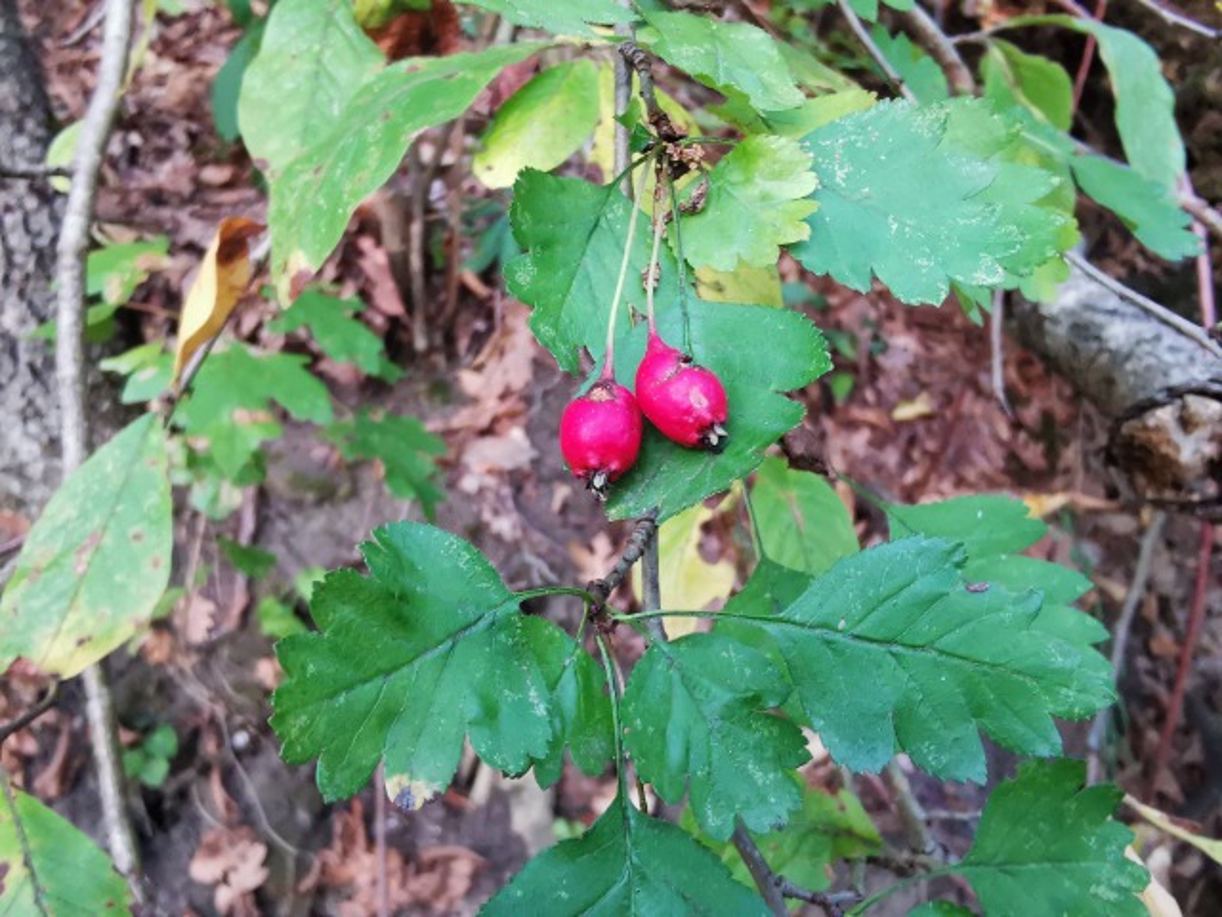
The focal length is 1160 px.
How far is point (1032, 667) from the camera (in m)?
0.131
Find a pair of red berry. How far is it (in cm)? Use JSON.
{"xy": [621, 415], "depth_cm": 12.7}
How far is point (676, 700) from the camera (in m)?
0.128
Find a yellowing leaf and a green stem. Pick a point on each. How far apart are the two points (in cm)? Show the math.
Yellowing leaf: at (214, 287), depth ≈ 17.9 cm
Green stem: at (621, 279), depth ≈ 13.8 cm
Gap in the image plane ≈ 6.3 cm
Depth gap = 17.9 − 13.8 = 4.1 cm
Total distance = √(gap in the image plane² + depth gap²) = √(6.3² + 4.1²) = 7.5 cm
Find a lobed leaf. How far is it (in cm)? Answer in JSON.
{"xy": [921, 660], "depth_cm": 13.1}
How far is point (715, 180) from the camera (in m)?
0.138
